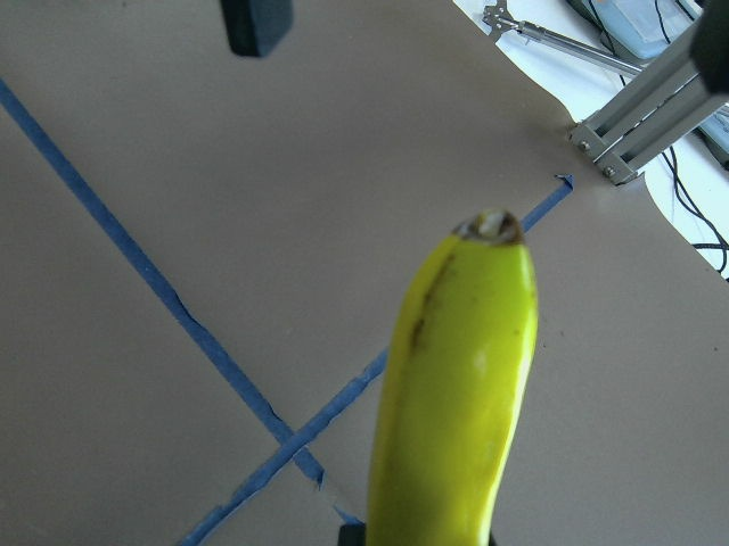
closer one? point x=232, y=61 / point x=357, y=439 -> point x=357, y=439
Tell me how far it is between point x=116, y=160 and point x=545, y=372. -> approximately 12.7 inches
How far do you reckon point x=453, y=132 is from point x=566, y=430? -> approximately 9.9 inches
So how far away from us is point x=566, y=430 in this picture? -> approximately 14.3 inches
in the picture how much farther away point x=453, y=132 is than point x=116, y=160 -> approximately 4.5 inches
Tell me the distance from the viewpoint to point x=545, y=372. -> approximately 14.8 inches
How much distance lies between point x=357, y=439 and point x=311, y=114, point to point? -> approximately 9.5 inches
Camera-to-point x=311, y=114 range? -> approximately 15.9 inches
